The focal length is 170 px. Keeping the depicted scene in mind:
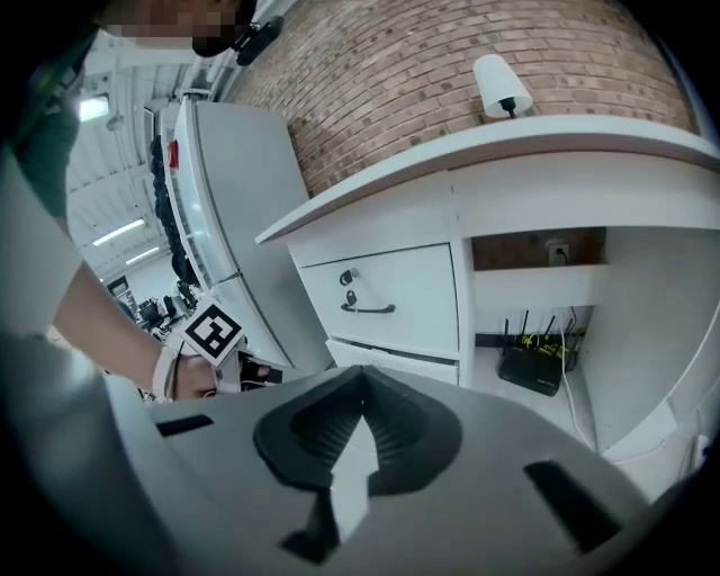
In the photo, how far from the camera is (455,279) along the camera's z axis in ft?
0.627

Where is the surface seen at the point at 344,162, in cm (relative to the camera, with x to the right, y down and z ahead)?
(-8.5, -59.2, 73.8)

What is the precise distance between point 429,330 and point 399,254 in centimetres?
12.3

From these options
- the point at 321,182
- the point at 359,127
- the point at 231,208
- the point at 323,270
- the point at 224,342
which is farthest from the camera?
the point at 321,182

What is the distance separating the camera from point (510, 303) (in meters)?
0.523

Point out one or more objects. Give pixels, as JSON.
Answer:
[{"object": "lamp", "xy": [500, 84]}, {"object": "router", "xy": [534, 366]}, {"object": "brick wall", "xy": [383, 80]}]

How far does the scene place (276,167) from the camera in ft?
2.273

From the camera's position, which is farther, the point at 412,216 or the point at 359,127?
the point at 359,127

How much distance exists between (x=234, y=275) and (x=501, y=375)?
113.8 cm

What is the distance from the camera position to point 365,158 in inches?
26.77

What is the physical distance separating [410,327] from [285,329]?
2.085 feet

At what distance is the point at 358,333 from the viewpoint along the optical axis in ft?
1.135

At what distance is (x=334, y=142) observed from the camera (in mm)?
709

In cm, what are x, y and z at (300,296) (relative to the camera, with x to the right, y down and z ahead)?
(-29.7, 6.7, 79.9)

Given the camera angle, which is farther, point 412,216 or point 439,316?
point 439,316

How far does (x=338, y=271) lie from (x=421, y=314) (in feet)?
0.508

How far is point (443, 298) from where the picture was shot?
8.24 inches

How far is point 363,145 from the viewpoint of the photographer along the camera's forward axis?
65.4 centimetres
